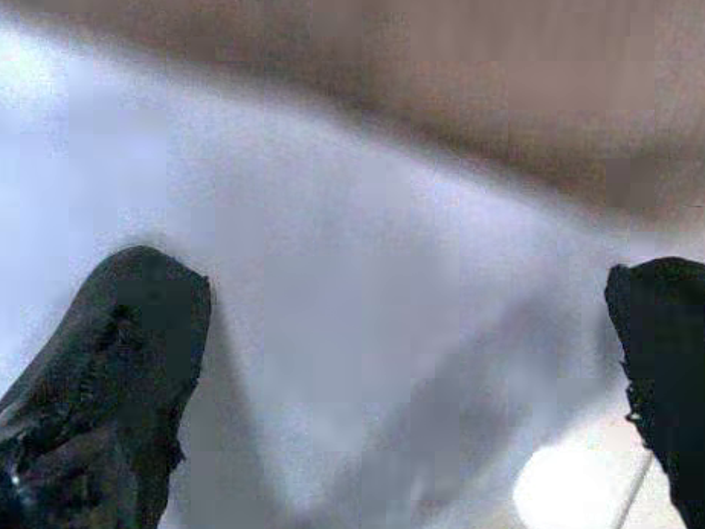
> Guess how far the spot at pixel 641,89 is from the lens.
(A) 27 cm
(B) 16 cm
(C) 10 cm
(B)
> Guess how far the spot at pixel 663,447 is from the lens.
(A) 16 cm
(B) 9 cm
(B)
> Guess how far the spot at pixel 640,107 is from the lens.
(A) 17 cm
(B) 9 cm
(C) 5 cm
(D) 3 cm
(A)
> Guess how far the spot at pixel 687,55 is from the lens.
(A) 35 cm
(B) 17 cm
(B)
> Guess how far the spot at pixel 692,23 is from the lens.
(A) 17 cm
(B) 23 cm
(A)
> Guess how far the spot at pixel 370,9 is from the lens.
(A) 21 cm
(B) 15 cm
(B)
